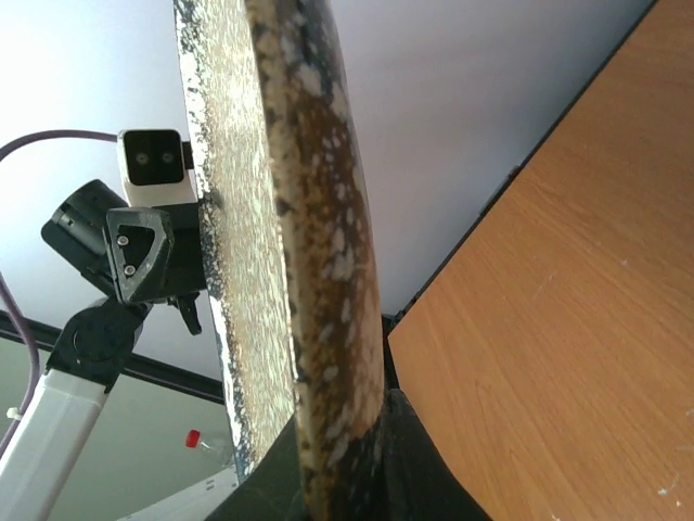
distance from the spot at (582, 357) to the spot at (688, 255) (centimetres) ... 11.2
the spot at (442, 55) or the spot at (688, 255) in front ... spot at (688, 255)
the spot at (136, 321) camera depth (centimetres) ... 38.1
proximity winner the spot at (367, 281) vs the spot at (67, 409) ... spot at (367, 281)
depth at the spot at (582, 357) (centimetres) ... 35.9
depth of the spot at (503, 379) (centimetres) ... 42.9
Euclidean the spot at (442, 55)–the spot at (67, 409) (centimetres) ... 57.0
